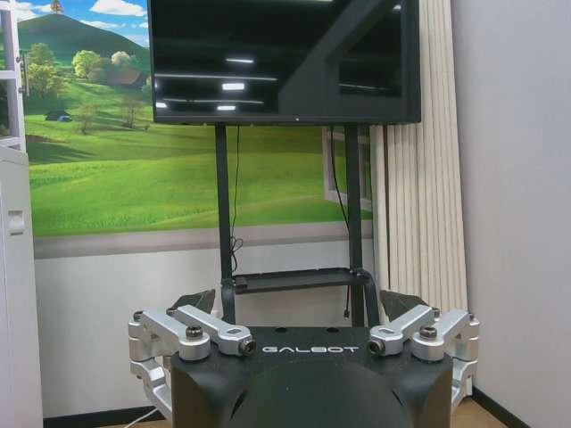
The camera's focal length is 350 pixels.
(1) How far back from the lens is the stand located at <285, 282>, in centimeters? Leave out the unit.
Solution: 122.9
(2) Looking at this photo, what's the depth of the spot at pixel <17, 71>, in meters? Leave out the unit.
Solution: 1.298
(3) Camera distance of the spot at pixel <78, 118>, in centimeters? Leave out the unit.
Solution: 133.5
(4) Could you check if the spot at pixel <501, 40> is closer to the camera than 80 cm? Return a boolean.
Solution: false
